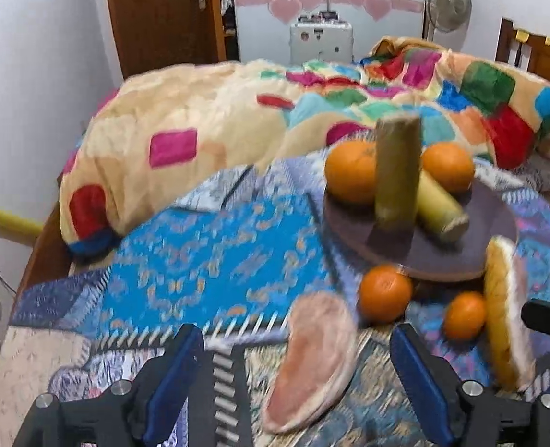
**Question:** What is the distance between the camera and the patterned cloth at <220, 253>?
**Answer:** 25.8 cm or so.

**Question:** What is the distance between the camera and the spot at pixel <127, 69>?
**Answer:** 213.5 cm or so.

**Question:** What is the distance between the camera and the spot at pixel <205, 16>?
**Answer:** 195.8 cm or so.

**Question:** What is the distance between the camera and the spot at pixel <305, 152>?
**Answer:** 45.4 cm or so.

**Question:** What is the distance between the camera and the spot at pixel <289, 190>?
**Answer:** 42.6 cm or so.

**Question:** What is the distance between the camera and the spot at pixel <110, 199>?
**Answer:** 51.6 cm or so.

